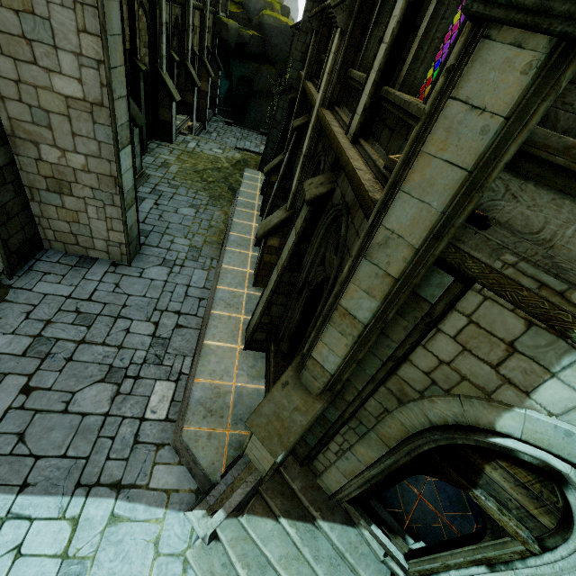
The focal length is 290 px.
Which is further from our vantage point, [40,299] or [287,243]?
[40,299]

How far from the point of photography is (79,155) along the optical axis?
725 centimetres

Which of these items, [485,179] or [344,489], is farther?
[344,489]

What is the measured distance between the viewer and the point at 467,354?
283cm

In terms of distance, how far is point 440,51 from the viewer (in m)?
3.28

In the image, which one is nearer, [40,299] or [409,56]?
[409,56]

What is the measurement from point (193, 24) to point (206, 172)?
14.6 m

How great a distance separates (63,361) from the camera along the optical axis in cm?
665

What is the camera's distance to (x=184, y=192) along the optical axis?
1396cm

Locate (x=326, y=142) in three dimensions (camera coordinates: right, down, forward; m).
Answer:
(0.81, -3.07, 6.09)

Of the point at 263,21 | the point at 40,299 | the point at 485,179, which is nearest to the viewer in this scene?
the point at 485,179

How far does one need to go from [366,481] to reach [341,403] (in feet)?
4.90

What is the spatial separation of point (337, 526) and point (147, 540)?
10.8 feet

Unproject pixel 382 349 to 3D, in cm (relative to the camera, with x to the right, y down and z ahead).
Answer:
(112, 73, 342)

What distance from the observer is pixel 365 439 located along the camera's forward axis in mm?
4203

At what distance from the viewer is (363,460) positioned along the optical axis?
440 centimetres

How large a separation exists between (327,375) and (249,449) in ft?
8.73

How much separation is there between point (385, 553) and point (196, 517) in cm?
332

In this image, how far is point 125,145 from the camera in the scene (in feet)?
24.6

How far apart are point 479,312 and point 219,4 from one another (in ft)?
121

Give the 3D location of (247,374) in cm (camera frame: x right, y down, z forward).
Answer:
(-104, 221, 732)

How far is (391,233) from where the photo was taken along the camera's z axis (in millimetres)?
2559

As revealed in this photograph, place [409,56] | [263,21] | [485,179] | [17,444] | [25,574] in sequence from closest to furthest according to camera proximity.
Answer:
[485,179], [409,56], [25,574], [17,444], [263,21]
